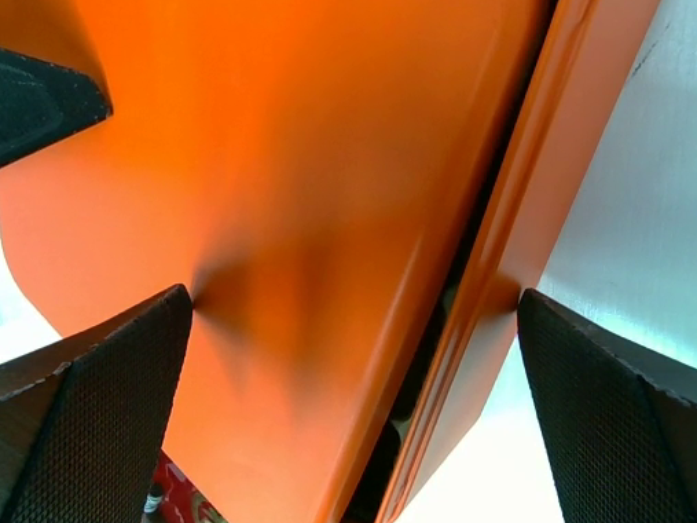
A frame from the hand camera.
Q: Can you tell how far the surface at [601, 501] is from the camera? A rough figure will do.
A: Its depth is about 10 centimeters.
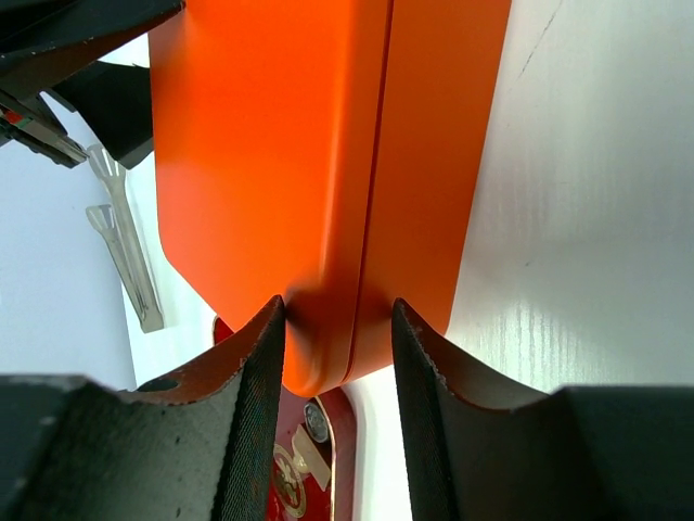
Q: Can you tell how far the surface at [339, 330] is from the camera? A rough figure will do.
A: Its depth is about 13 centimeters.
